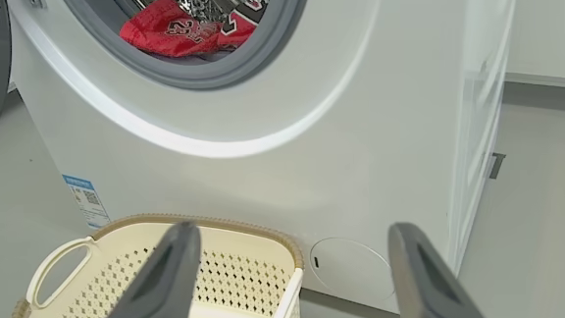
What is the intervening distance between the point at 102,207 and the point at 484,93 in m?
0.555

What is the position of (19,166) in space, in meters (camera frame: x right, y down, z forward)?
(-0.620, 0.016, 1.119)

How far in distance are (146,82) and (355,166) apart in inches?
10.63

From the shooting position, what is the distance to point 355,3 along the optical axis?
1.396 feet

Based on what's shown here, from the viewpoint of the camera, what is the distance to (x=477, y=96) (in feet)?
1.543

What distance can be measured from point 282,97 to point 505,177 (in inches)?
20.42

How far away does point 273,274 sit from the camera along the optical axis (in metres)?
0.575

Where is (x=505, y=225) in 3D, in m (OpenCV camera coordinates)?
(0.344, 0.102, 0.738)

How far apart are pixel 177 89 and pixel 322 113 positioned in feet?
0.616

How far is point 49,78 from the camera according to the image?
627mm

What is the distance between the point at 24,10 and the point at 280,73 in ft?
1.112

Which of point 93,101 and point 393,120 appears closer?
point 393,120

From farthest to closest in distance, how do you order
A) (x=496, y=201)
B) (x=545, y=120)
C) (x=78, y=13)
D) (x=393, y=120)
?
(x=545, y=120), (x=496, y=201), (x=78, y=13), (x=393, y=120)

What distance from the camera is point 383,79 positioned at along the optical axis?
0.429 meters

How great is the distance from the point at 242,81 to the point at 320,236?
7.68 inches

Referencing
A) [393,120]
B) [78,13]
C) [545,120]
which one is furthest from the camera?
[545,120]

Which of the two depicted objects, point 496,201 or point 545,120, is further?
point 545,120

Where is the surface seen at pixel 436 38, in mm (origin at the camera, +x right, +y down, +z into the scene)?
(120, -93, 393)

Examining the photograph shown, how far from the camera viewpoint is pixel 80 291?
56.7 centimetres

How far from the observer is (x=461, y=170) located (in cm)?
47.1

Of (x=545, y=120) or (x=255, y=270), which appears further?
(x=545, y=120)

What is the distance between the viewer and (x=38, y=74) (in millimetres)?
635

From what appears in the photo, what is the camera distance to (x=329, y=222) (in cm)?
54.3
